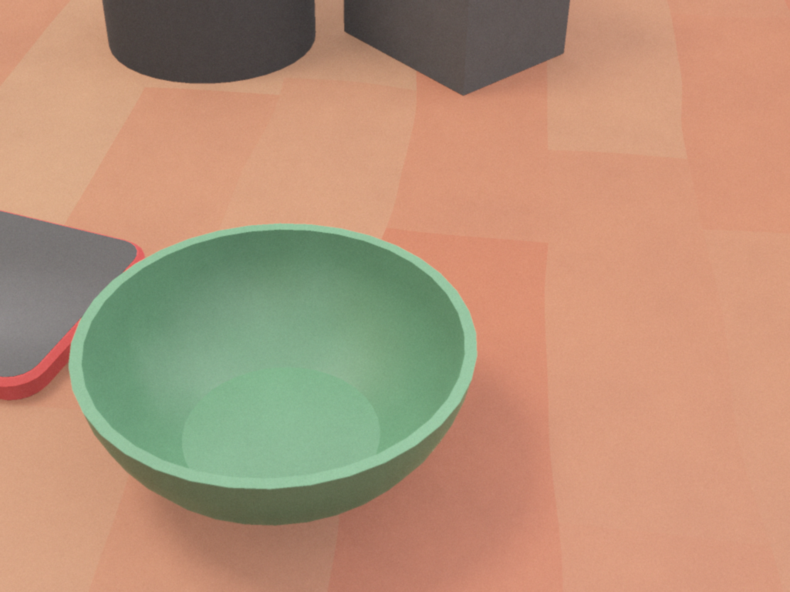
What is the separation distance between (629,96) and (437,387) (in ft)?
0.69

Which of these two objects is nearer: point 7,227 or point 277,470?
point 277,470

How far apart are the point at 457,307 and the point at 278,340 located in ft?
0.19

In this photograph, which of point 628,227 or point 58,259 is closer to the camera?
point 58,259

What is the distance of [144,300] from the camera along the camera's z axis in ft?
1.00

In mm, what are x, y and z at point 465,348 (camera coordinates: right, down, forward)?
(17, 13, 280)

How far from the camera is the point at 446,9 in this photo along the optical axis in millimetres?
442

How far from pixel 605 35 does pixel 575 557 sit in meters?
0.29

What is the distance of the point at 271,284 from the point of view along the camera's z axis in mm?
324

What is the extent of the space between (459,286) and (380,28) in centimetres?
16.3

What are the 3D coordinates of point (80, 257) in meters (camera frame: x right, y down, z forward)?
(-0.096, -0.012, 0.354)

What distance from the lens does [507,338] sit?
340mm

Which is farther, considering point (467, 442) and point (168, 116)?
point (168, 116)

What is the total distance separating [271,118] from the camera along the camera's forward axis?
44.0 centimetres

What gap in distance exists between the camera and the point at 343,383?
0.32 m

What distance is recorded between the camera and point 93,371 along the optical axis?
0.28 meters

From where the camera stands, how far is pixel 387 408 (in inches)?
12.08
